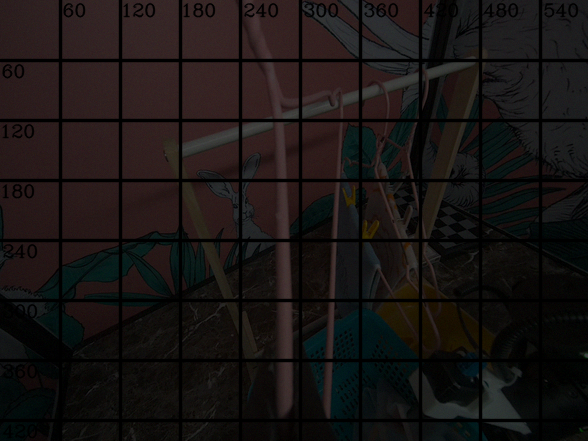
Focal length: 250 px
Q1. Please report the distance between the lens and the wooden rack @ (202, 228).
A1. Approximately 28.3 centimeters

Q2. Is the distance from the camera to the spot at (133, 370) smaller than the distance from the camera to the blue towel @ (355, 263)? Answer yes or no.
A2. No

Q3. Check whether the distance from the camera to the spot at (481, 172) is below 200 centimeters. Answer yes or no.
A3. Yes

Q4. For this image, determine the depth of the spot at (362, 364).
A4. Approximately 50.1 centimeters

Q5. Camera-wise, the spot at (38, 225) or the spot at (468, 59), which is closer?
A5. The spot at (468, 59)

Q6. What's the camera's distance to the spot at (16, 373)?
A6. Approximately 46.2 centimeters

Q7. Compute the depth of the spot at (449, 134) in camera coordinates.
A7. Approximately 42.8 centimeters

